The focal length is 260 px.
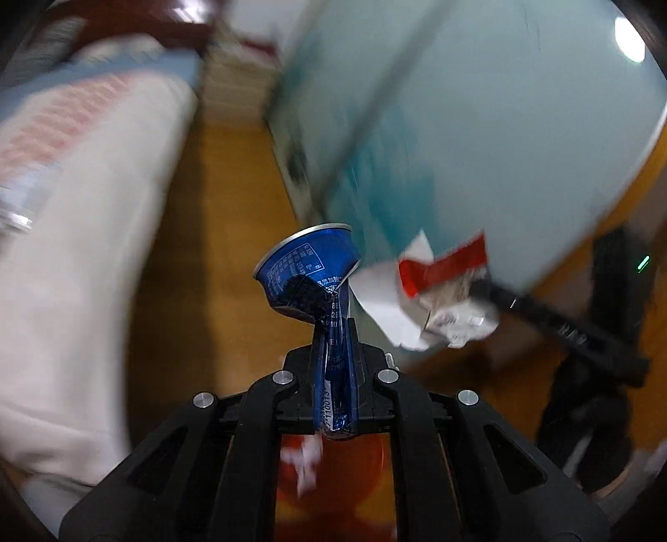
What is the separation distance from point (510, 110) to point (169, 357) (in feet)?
3.563

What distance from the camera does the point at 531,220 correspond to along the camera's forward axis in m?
0.412

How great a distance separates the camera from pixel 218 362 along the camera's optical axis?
65.6 cm

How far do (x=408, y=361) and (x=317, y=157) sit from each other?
921mm

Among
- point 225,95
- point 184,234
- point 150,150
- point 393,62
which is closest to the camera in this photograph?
point 150,150

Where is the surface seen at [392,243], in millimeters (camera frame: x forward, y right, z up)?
(756, 178, 75)

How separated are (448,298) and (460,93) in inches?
23.96

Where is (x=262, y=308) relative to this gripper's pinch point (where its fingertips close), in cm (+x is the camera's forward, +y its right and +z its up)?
(70.6, -24.1, -10.2)

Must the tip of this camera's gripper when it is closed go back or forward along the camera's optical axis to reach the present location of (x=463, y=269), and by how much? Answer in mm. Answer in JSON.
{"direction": "forward", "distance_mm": 71}

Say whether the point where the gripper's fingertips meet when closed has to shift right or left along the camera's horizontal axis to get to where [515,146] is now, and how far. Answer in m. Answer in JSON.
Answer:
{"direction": "right", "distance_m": 0.402}

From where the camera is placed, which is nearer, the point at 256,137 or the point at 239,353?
the point at 239,353

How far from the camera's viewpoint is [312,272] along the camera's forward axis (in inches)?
4.46

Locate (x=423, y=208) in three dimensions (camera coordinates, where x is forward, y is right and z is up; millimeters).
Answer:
(652, 242, 161)

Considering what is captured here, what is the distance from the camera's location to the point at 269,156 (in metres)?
1.456

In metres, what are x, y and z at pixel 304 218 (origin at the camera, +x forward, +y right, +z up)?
(1.167, -0.134, 0.229)

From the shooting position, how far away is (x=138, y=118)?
0.377m

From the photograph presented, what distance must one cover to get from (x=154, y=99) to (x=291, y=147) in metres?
0.908

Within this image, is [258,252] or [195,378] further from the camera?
[258,252]

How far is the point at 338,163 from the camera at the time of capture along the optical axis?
3.146 ft

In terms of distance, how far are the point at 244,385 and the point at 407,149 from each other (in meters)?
0.835

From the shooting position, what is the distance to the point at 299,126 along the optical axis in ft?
4.036

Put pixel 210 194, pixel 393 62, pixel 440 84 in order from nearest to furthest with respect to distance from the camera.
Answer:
pixel 440 84 → pixel 393 62 → pixel 210 194

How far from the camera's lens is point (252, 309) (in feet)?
2.682

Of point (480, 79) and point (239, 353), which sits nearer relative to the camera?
point (480, 79)

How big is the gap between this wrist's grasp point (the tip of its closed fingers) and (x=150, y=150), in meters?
0.487

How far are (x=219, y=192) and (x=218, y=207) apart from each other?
11.2cm

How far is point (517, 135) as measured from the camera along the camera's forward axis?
401 millimetres
